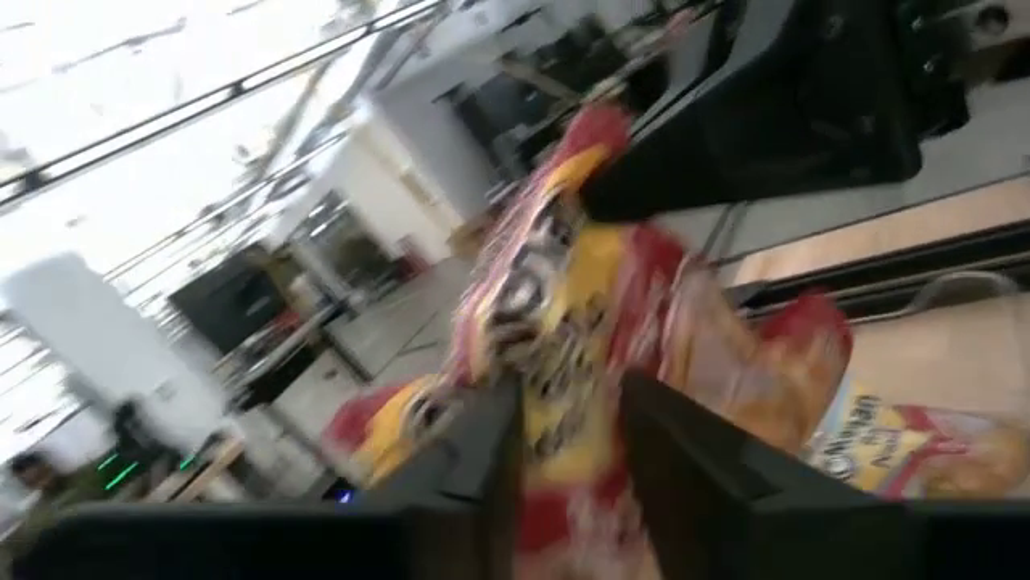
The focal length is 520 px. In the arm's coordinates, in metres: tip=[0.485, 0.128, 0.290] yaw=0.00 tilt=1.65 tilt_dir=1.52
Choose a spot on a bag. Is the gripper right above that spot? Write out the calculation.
Bag: pixel (588, 323)
Going straight down, the gripper lands at: (567, 385)
Error right in the picture ≈ 0.010 m
Error up in the picture ≈ 0.013 m
Picture right, in the arm's axes = (cos(yaw), sin(yaw)) = (cos(0.00), sin(0.00)) = (1.000, 0.000)
Picture up, in the arm's axes = (-sin(yaw), cos(yaw)) = (0.000, 1.000)
Move = error right × picture right + error up × picture up = 0.010 × (1.000, 0.000) + 0.013 × (0.000, 1.000) = (0.010, 0.013) m
New position = tip + move = (0.485, 0.128) + (0.010, 0.013) = (0.495, 0.141) m
Distance to move = √(0.010² + 0.013²) = 0.016 m
Lined up (within 0.02 m)? 0.016 < 0.02, so yes
